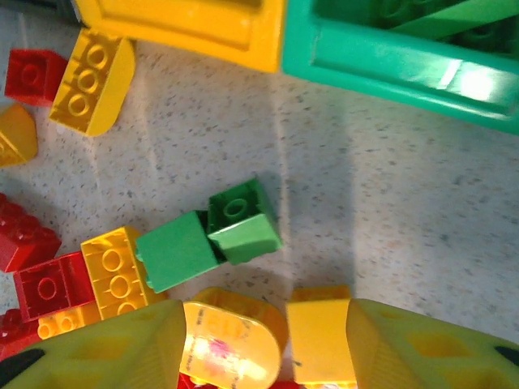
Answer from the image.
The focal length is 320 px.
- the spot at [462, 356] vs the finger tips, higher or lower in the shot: lower
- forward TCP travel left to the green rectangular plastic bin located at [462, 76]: 7.5 cm
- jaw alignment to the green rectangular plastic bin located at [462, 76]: right 8.4 cm, up 5.9 cm
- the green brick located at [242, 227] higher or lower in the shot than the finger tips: higher
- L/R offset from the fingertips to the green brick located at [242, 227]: left 1.1 cm
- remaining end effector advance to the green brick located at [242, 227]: 7.0 cm
